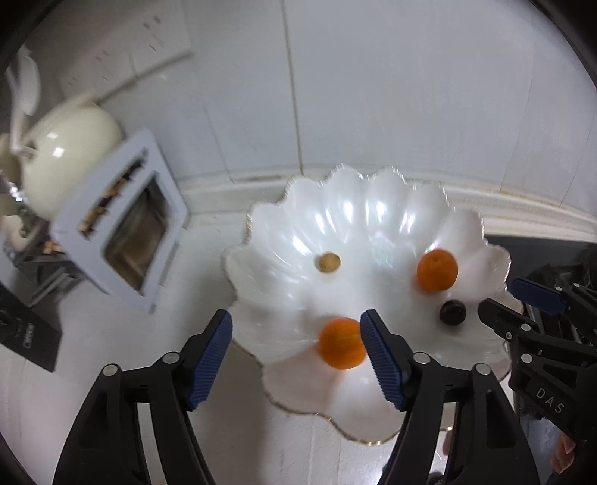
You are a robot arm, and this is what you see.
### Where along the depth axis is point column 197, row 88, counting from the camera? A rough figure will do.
About 20 centimeters.

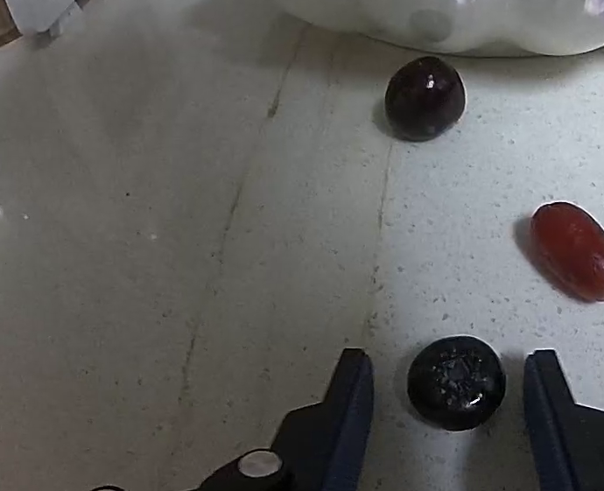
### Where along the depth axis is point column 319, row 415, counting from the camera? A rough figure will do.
About 10 centimeters.

